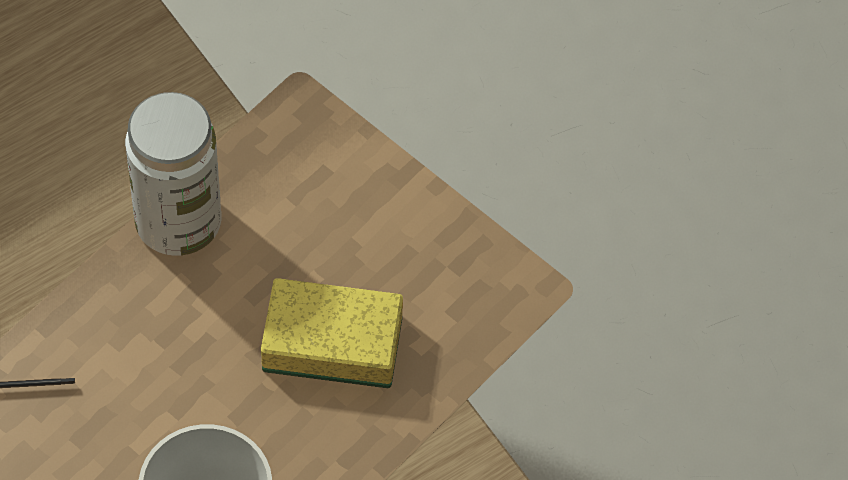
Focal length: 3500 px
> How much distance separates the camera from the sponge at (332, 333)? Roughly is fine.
2.5 m
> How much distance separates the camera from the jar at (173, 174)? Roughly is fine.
2.4 m
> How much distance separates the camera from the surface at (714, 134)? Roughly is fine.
3.5 m
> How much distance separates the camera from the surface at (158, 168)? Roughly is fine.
2.4 m
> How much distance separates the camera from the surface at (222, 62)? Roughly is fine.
3.5 m
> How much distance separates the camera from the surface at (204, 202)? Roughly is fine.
2.5 m
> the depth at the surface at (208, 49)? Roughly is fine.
3.5 m
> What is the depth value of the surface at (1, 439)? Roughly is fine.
2.5 m
